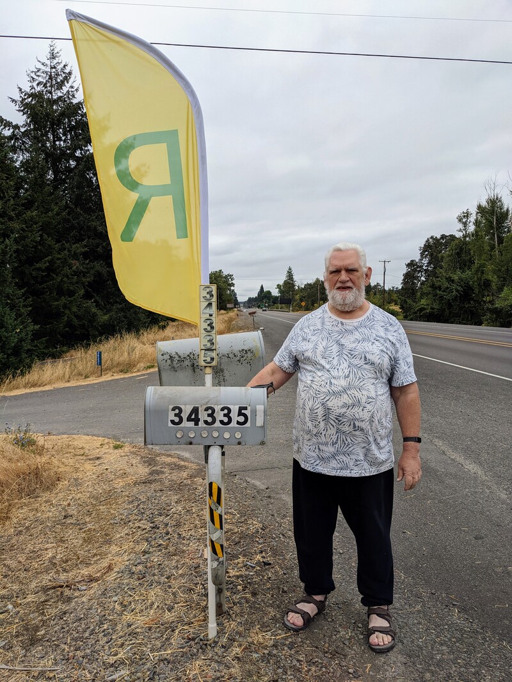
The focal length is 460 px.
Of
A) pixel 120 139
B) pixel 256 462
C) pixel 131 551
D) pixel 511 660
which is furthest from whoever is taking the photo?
pixel 256 462

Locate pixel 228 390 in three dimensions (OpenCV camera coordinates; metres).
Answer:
(-0.12, 0.23, 2.09)

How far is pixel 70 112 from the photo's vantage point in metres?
23.5

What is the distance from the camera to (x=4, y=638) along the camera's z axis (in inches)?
89.7

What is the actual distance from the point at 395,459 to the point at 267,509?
1721 millimetres

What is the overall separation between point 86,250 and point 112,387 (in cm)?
1331

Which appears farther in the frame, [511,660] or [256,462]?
[256,462]

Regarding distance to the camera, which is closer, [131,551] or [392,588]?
[392,588]

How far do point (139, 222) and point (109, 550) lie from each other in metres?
2.11

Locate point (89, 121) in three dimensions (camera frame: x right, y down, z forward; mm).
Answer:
(-910, -1202, 2504)

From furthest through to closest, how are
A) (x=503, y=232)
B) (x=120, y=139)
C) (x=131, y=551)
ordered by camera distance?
1. (x=503, y=232)
2. (x=131, y=551)
3. (x=120, y=139)

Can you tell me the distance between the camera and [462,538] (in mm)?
3207

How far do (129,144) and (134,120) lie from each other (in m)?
0.14

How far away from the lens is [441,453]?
16.3 feet

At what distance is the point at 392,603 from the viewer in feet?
7.86

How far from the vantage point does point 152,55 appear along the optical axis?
244 cm

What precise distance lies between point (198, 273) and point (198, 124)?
31.7 inches

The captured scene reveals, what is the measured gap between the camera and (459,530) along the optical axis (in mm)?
3314

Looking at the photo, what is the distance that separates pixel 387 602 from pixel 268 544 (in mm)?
951

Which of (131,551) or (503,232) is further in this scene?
(503,232)

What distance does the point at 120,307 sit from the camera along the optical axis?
80.1 feet

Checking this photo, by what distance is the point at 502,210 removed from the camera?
144 feet

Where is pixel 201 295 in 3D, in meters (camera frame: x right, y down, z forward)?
(-0.27, -0.22, 2.26)
